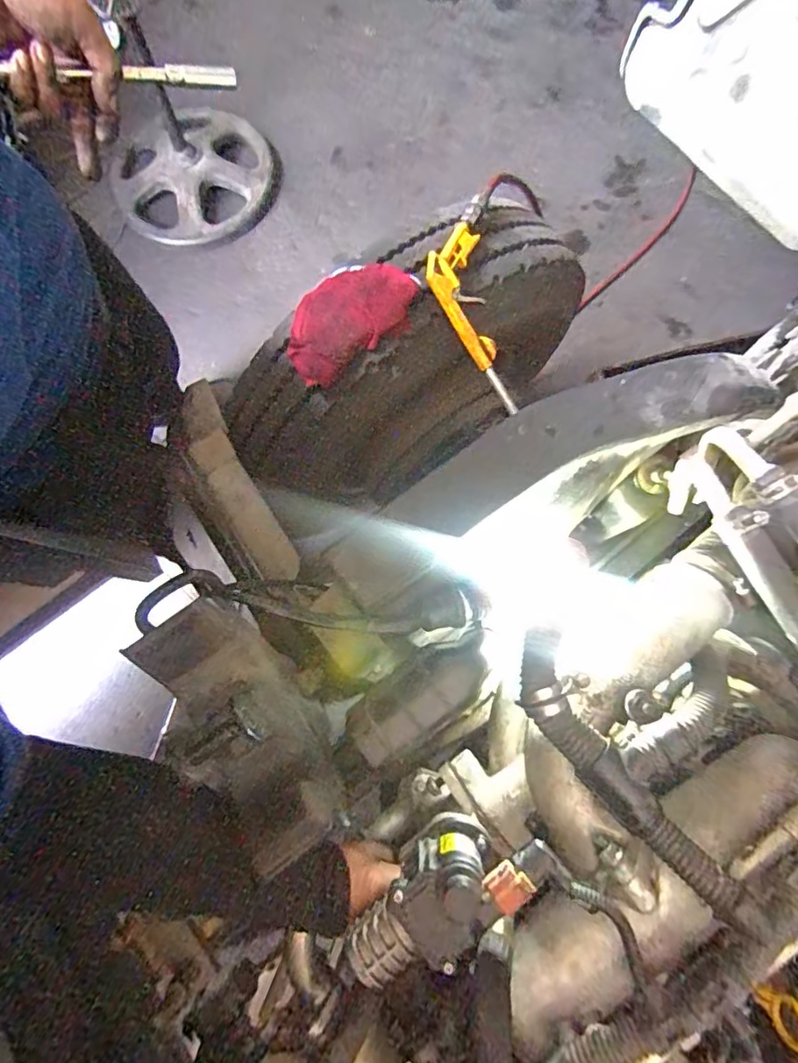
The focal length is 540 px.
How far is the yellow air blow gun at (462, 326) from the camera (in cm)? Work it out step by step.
Edges: (463, 220), (506, 412)
True size ~ 24.6 cm
Size in the image = sqrt((506 - 463)**2 + (412 - 220)**2) = 197 px
Distance = focal length * true size / size in the image = 540 * 24.6 / 197 = 67.4 cm
